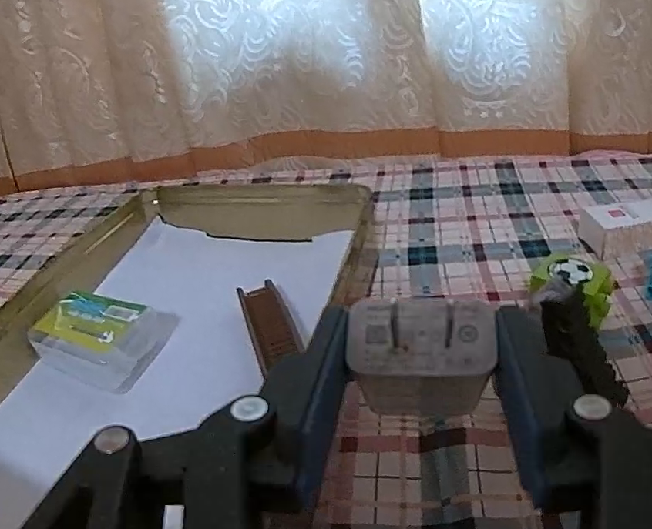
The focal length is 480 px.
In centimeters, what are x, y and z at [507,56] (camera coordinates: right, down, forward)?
(17.9, -21.0, 41.6)

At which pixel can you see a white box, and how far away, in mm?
[634,225], 276 mm

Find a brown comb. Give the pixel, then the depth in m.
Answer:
[272,329], 0.254 m

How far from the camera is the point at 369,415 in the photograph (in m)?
0.219

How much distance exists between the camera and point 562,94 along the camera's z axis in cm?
43.3

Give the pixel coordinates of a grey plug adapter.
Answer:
(422, 356)

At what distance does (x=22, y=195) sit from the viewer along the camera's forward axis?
22.96 inches

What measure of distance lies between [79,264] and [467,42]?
0.406m

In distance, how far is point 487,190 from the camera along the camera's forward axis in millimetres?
416

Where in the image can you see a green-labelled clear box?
(102, 340)

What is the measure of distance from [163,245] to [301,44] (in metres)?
0.262

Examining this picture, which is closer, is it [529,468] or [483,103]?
[529,468]

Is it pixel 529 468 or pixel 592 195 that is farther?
pixel 592 195

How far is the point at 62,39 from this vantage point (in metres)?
0.466

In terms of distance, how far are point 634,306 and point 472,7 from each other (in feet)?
1.067

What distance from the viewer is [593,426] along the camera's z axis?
6.7 cm

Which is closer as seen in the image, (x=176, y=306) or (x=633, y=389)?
(x=633, y=389)

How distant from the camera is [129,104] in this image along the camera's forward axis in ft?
1.664

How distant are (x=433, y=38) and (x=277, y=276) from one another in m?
0.293

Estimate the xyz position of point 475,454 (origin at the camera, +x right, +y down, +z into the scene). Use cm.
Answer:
(6.1, 8.5, 18.7)

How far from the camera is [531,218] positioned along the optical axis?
361mm
